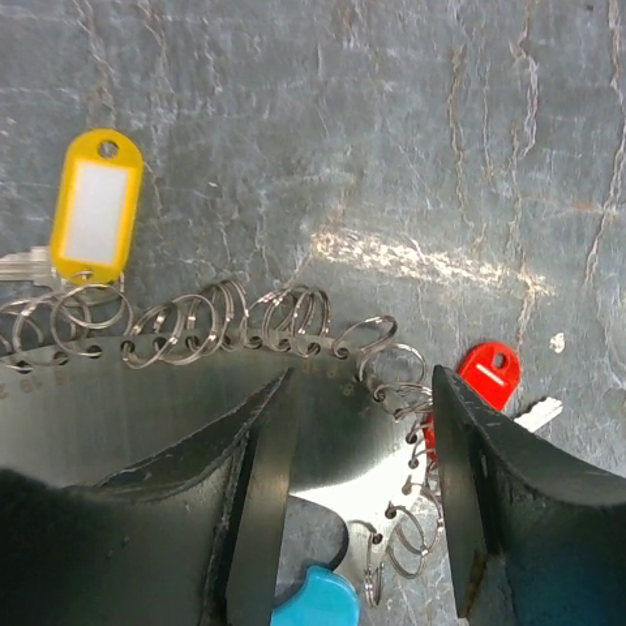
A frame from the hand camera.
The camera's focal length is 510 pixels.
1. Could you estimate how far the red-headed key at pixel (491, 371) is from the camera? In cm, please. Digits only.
18.2
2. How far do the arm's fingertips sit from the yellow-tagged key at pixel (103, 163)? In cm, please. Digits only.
10.3
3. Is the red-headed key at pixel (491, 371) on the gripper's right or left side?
right
